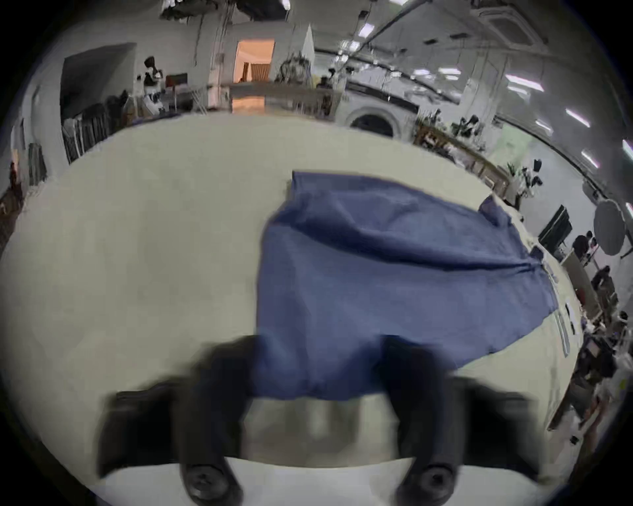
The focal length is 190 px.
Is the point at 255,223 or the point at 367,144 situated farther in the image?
the point at 367,144

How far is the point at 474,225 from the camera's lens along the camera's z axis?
0.278m

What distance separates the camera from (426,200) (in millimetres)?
276

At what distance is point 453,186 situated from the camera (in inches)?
18.37

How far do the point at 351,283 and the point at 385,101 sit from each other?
1439 millimetres

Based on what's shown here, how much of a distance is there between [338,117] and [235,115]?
2.701 ft

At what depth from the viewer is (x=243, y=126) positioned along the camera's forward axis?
0.434 m

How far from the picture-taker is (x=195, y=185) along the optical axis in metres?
0.201

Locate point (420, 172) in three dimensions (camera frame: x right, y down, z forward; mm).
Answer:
(290, -227, 444)

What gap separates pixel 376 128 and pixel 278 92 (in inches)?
30.55

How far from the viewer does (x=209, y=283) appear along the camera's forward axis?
0.127 m

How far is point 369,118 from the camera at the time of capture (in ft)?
3.643

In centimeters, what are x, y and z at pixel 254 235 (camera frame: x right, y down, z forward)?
(-5.8, -1.7, 16.9)

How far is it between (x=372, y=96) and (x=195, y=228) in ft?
4.652

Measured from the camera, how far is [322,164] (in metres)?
0.311

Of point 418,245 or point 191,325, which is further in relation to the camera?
point 418,245

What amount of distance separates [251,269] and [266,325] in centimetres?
4.8

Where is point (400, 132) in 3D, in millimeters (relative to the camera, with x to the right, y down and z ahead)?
(634, -924, 1152)

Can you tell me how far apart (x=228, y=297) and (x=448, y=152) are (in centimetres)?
481.2

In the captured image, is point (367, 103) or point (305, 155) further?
point (367, 103)

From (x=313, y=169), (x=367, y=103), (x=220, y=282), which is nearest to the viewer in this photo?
(x=220, y=282)

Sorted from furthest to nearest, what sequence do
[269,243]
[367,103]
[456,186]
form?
[367,103], [456,186], [269,243]

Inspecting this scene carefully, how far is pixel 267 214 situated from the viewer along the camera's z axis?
0.191 m
